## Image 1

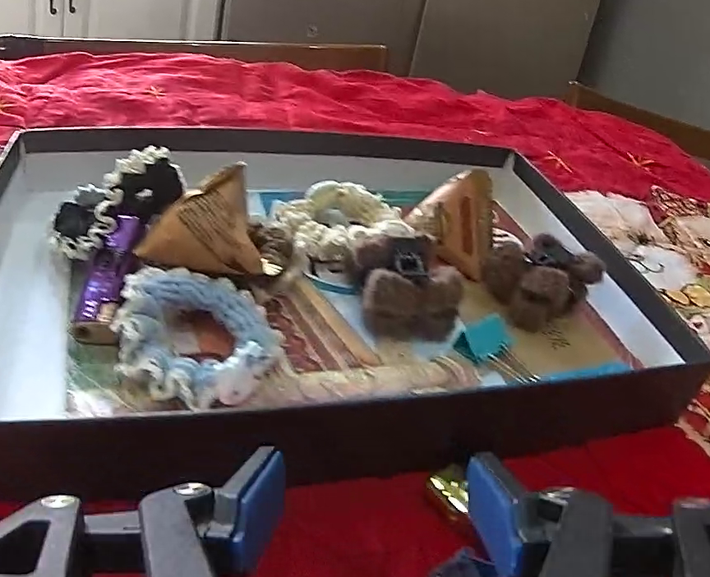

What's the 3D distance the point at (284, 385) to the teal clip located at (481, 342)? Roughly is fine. 4 inches
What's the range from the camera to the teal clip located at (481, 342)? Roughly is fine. 11 inches
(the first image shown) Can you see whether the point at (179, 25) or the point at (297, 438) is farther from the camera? The point at (179, 25)
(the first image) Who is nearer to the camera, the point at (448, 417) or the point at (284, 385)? The point at (448, 417)
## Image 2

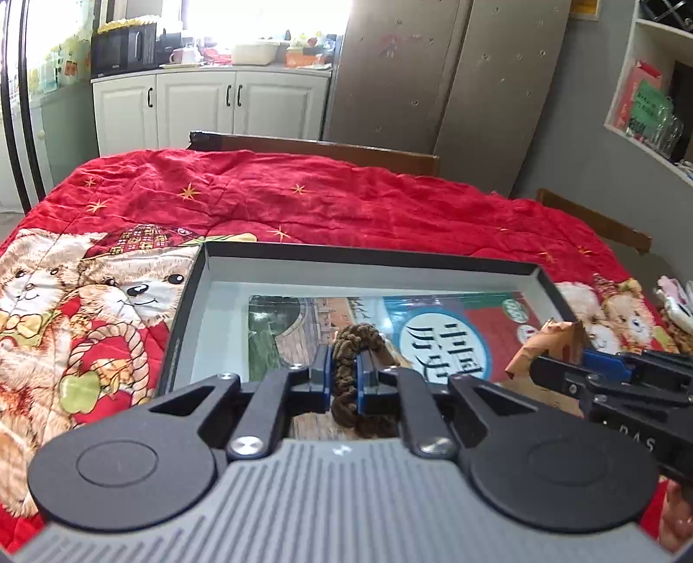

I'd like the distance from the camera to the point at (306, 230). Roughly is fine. 13 inches
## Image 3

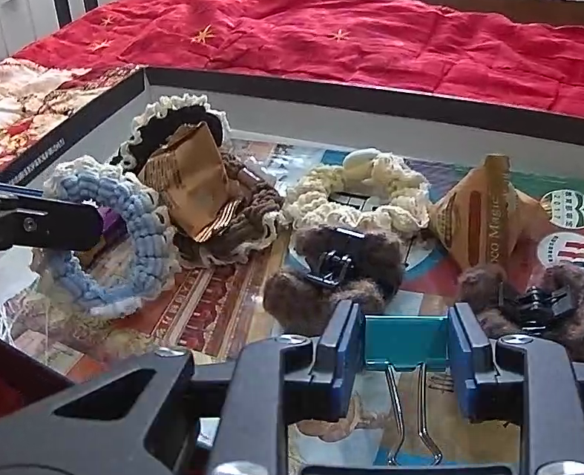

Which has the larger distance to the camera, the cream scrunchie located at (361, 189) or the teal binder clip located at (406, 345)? The cream scrunchie
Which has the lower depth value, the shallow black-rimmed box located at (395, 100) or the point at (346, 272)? The point at (346, 272)
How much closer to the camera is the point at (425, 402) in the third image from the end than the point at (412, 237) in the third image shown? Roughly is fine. 2 inches
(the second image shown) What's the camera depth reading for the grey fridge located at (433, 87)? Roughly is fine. 42 inches
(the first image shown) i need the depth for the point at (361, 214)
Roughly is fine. 13 inches
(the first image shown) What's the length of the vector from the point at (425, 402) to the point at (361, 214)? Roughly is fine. 6 inches
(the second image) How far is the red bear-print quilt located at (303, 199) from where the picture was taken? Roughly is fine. 14 inches
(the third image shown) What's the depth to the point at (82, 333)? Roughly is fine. 9 inches
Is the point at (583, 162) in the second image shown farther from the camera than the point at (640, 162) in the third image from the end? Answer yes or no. Yes
